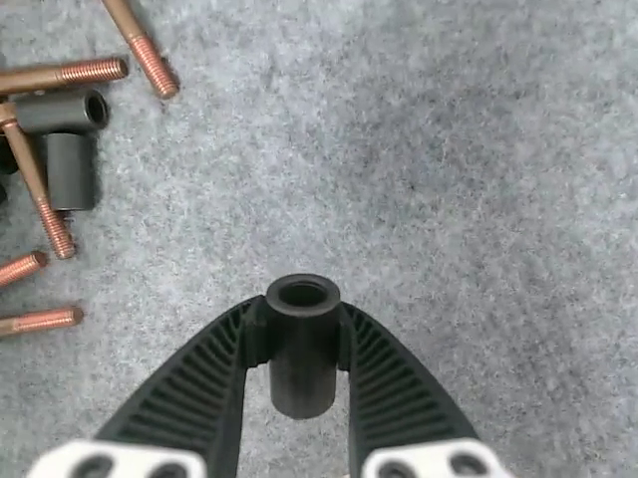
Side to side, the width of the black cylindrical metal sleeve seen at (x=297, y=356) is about 1.8 cm.
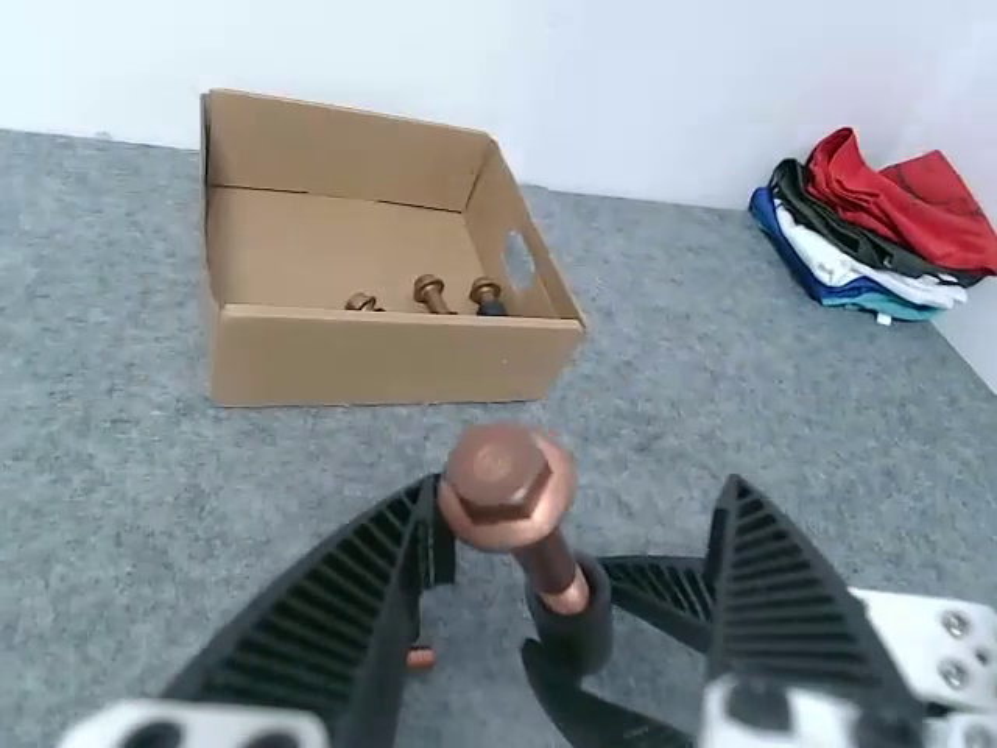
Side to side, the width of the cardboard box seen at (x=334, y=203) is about 20.1 cm.
